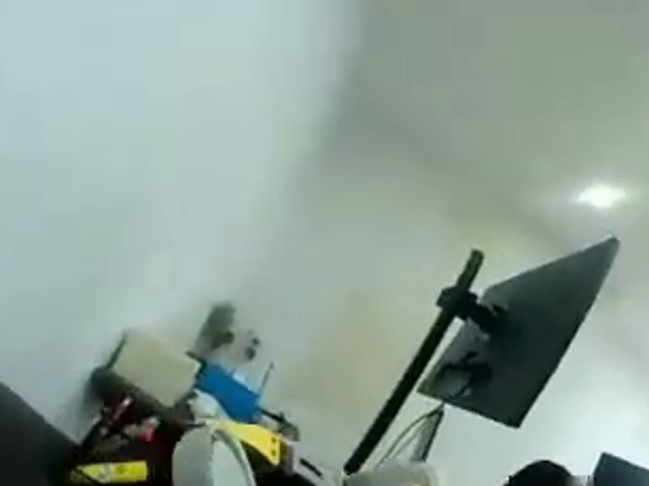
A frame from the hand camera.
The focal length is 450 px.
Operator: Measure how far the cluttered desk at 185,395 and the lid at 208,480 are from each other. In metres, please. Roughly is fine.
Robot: 1.2
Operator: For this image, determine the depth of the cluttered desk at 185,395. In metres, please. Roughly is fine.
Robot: 1.3
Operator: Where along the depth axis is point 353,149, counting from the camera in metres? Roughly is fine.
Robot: 2.5
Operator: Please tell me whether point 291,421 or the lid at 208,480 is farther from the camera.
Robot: point 291,421
